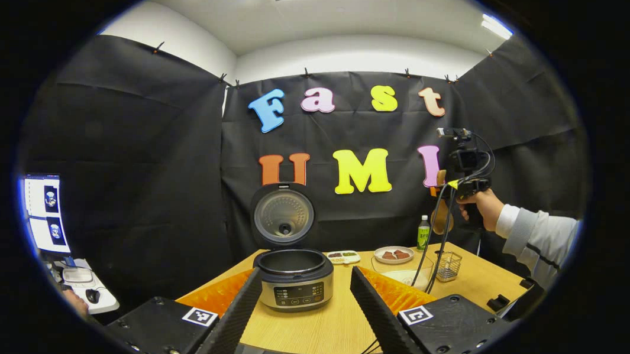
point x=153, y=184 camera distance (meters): 0.69
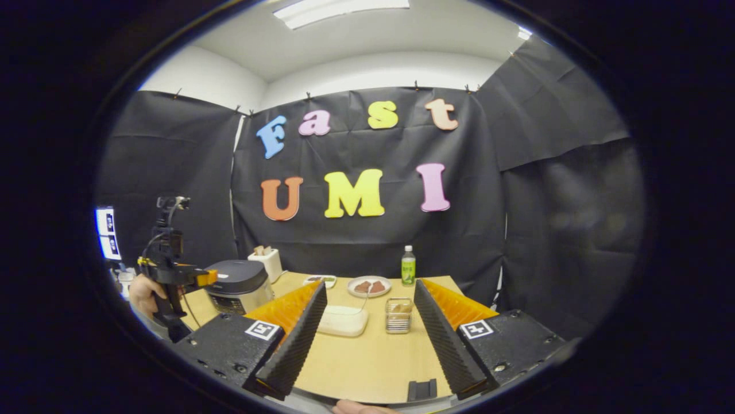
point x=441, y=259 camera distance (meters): 0.97
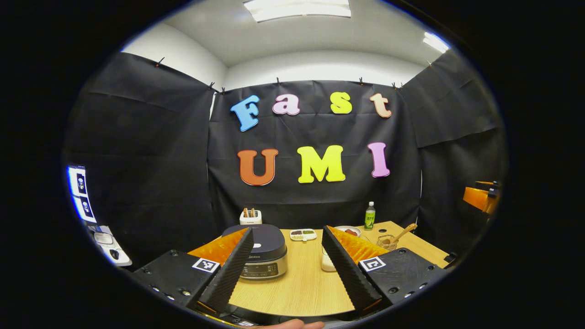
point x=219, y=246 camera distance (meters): 0.09
